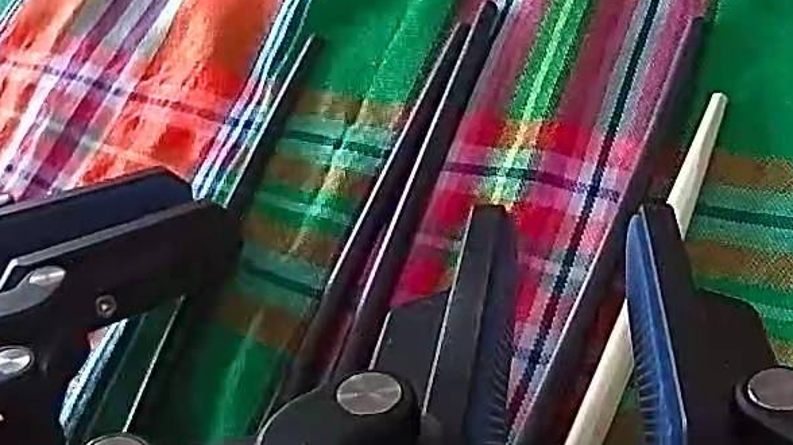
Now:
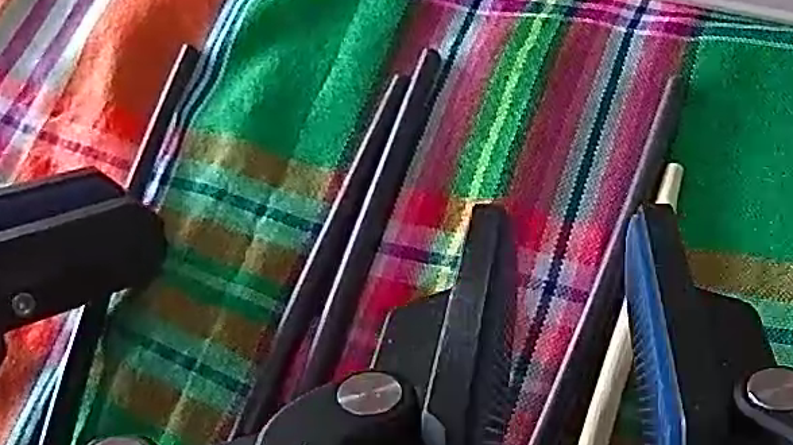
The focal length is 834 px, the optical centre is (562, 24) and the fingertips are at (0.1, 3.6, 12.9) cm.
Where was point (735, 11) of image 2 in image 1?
out of view
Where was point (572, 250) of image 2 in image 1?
[613, 159]
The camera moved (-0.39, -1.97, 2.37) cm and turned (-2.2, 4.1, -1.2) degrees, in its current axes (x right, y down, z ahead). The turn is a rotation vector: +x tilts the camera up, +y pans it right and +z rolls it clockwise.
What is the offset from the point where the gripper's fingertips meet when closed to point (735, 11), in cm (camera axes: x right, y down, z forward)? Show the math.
In image 1: out of view, so can't triangulate
Depth by eye ≈ 17.5 cm
Right of the camera = (x − centre x) × depth / focal length = (735 − 562) × 17.5 / 834 = 3.6 cm
Down from the camera = (y − centre y) × depth / focal length = (11 − 24) × 17.5 / 834 = -0.3 cm
From the fingertips = (right, down, depth) − fingertips = (3.6, -0.3, 17.5) − (0.1, 3.6, 12.9) = (3.5, -3.9, 4.6) cm
Between the fingers? no
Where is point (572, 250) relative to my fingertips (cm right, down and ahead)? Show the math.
In image 1: (613, 159)
Lens distortion: small
Without the rotation = (613, 159) rotated by (2.2, -4.1, 1.2) degrees = (551, 127)
Shift in y = 127 − 250 = -123 px
Pixels from centre = 127 − 24 = 103 px
Depth = (focal length × move down − pixels from centre × move ahead) / shift = (834 × (-1.97) − 103 × 2.37) / (-123) = (-1642.98 − 244.11) / (-123) = -1887.09 / (-123) = 15.3 cm
Right of the camera ≈ 0.2 cm
Down from the camera ≈ 4.3 cm
From the fingertips = (right, down, depth) − fingertips = (0.2, 4.3, 15.3) − (0.1, 3.6, 12.9) = (0.1, 0.7, 2.4) cm
Between the fingers? no
